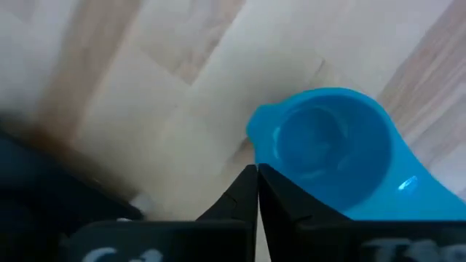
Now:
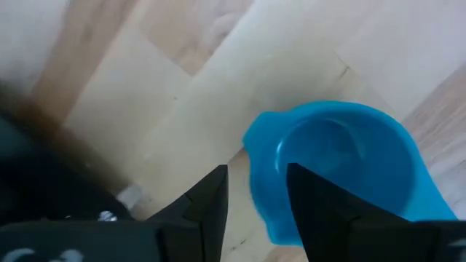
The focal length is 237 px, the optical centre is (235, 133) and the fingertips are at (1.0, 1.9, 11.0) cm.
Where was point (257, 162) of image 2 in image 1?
[260, 151]
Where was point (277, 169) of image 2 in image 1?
[277, 156]
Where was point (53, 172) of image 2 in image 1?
[68, 189]
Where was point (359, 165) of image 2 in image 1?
[344, 145]
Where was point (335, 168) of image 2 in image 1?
[323, 151]
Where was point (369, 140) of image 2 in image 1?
[351, 119]
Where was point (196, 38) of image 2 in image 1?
[190, 49]
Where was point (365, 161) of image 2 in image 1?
[348, 141]
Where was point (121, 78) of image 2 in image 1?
[122, 94]
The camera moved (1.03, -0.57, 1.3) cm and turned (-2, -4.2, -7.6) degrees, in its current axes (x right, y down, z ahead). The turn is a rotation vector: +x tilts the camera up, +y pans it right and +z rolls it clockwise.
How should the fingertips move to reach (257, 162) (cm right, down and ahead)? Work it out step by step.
In image 1: (260, 151)
Lens distortion: small
With the camera's turn undone = (260, 151) rotated by (2, 4.2, 7.6) degrees = (276, 147)
Shift in x = 276 - 257 = 19 px
Pixels from centre = 276 - 235 = 41 px
Depth = (focal length * move right - pixels from centre * move ahead) / shift = (237 * 1.03 - 41 * 1.3) / 19 = (244.11 - 53.3) / 19 = 190.81 / 19 = 10.0 cm
Right of the camera = (x - centre x) * depth / focal length = (257 - 235) * 10.0 / 237 = 0.9 cm
Down from the camera = (y - centre y) * depth / focal length = (162 - 133) * 10.0 / 237 = 1.2 cm
Offset = (right, down, depth) - fingertips = (0.9, 1.2, 10.0) - (1.0, 1.9, 11.0) = (-0.1, -0.7, -1.0) cm
Between the fingers? yes
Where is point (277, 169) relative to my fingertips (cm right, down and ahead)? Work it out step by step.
In image 1: (277, 156)
Lens distortion: small
With the camera's turn undone = (277, 156) rotated by (2, 4.2, 7.6) degrees = (292, 155)
Shift in x = 292 - 277 = 15 px
Pixels from centre = 292 - 235 = 57 px
Depth = (focal length * move right - pixels from centre * move ahead) / shift = (237 * 1.03 - 57 * 1.3) / 15 = (244.11 - 74.1) / 15 = 170.01 / 15 = 11.3 cm
Right of the camera = (x - centre x) * depth / focal length = (277 - 235) * 11.3 / 237 = 2.0 cm
Down from the camera = (y - centre y) * depth / focal length = (169 - 133) * 11.3 / 237 = 1.7 cm
Offset = (right, down, depth) - fingertips = (2.0, 1.7, 11.3) - (1.0, 1.9, 11.0) = (1.0, -0.2, 0.3) cm
Between the fingers? yes
